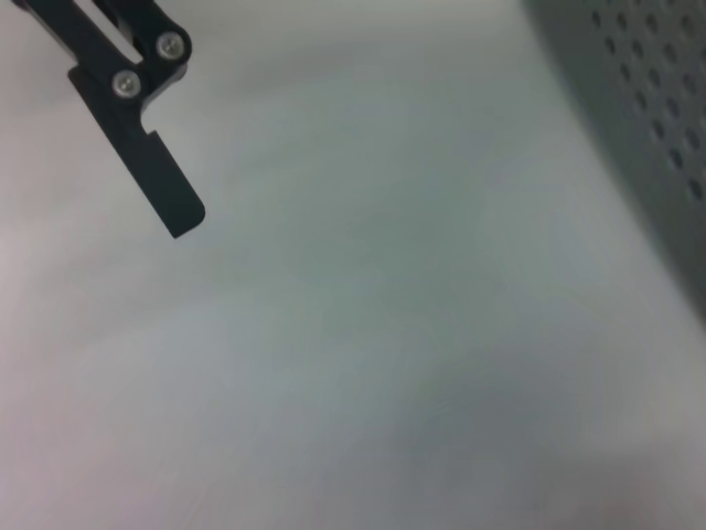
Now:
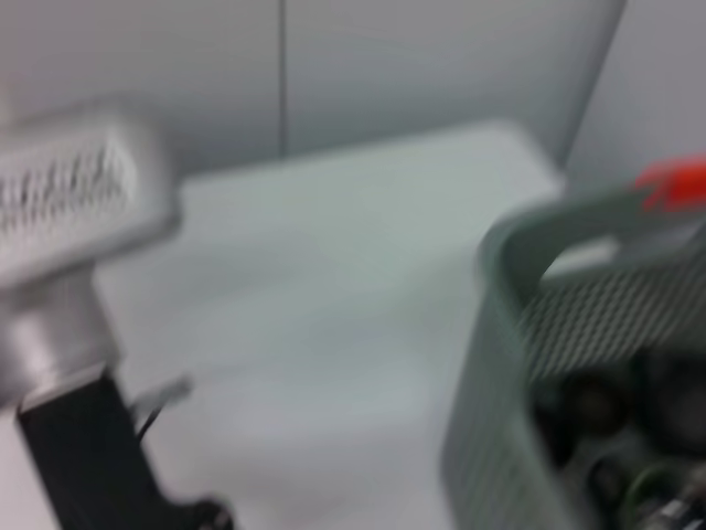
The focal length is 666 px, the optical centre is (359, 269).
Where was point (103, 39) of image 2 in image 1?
out of view
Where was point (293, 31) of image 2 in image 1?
out of view
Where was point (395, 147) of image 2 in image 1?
out of view
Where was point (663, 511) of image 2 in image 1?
out of view
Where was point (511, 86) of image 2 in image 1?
out of view
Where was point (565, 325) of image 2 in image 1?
out of view
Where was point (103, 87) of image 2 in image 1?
out of view
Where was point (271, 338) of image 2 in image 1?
out of view
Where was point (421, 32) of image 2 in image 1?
out of view
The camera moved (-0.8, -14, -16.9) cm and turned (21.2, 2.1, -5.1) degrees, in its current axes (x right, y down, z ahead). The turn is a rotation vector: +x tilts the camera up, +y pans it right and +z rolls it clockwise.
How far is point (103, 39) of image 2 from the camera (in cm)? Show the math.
In image 1: out of view, so can't triangulate
Depth by eye: about 56.2 cm
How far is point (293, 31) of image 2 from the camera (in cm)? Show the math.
In image 1: out of view, so can't triangulate
Depth by eye: about 61.0 cm
